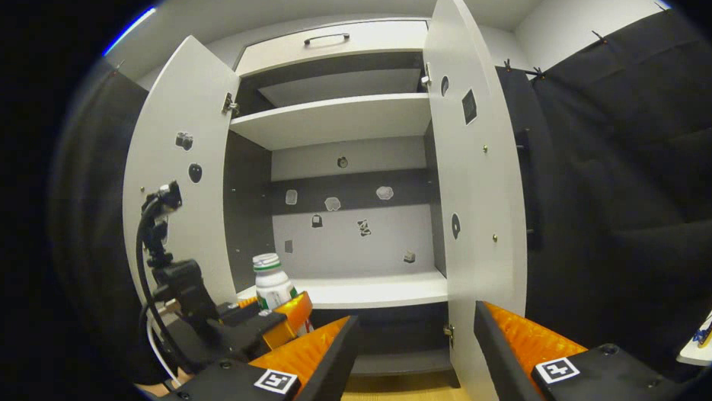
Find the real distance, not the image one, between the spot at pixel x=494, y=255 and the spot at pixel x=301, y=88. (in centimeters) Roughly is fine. 74 centimeters
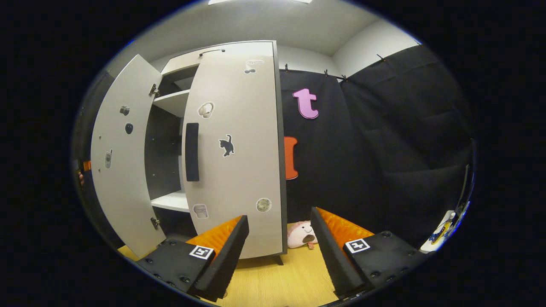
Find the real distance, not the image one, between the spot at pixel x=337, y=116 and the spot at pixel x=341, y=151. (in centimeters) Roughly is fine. 33 centimeters
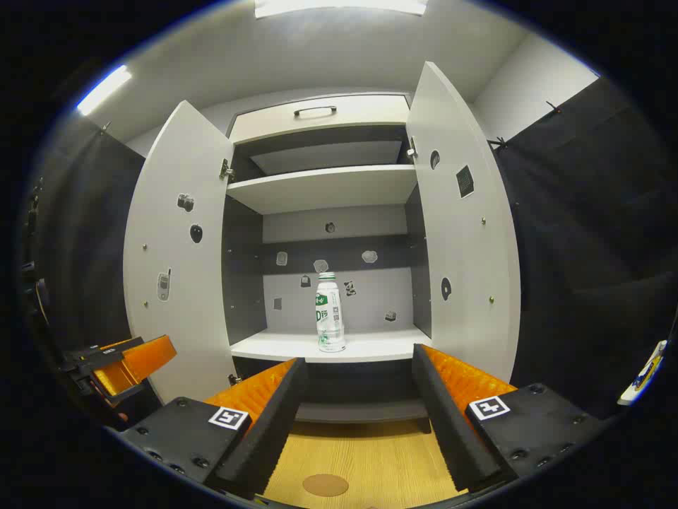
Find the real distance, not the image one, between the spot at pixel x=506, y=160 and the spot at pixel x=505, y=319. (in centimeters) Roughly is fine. 132 centimeters
